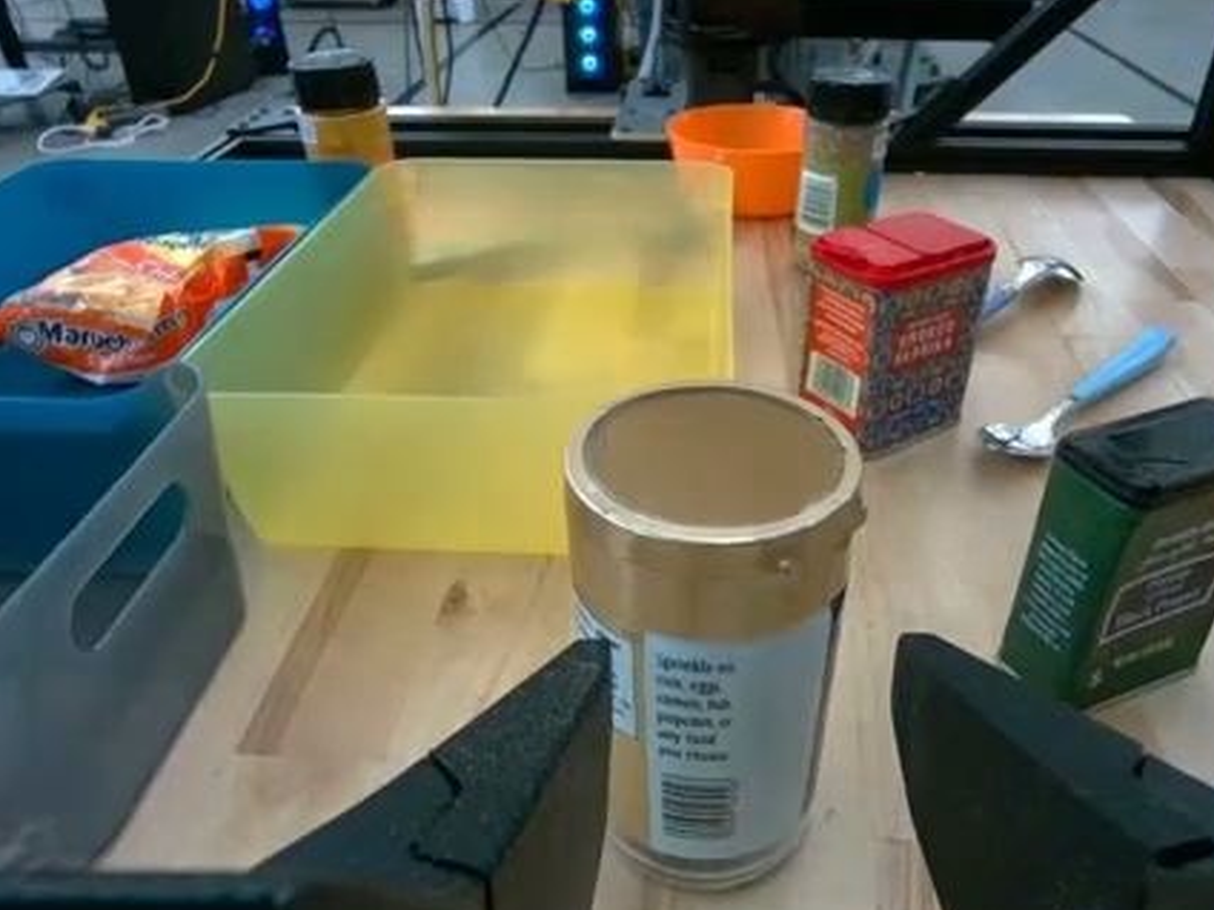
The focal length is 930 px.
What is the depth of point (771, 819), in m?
0.217
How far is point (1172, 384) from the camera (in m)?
0.430
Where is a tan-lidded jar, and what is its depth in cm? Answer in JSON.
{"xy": [708, 633], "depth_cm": 17.5}
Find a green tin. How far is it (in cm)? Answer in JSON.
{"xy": [1143, 548], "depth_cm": 23.7}
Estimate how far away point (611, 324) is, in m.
0.483
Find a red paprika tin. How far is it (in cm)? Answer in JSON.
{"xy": [891, 333], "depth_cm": 35.1}
